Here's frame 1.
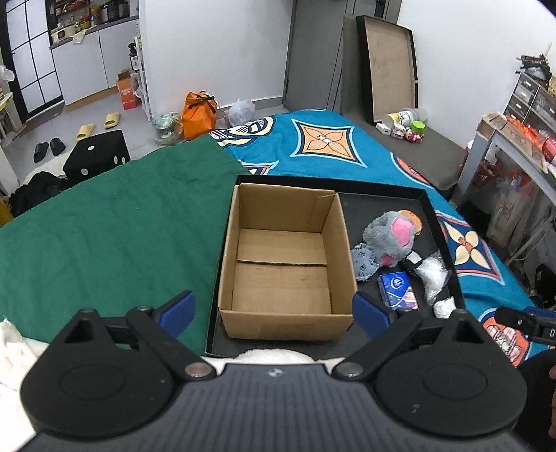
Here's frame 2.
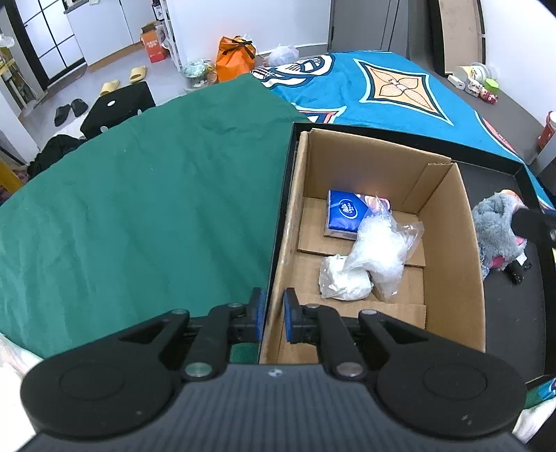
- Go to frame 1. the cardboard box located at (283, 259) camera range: 40.9 cm
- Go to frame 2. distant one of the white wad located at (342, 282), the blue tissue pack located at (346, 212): The blue tissue pack
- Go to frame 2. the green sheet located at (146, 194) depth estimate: 32.8 cm
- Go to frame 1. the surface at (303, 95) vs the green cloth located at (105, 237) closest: The green cloth located at (105, 237)
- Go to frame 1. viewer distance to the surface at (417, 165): 68.6 cm
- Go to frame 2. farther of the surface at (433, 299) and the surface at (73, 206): The surface at (73, 206)
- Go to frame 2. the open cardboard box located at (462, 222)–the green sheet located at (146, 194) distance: 37.6 cm
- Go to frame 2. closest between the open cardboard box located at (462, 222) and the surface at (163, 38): The open cardboard box located at (462, 222)
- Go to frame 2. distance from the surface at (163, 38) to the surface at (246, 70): 91.6 cm
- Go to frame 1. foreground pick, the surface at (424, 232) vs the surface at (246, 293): The surface at (246, 293)
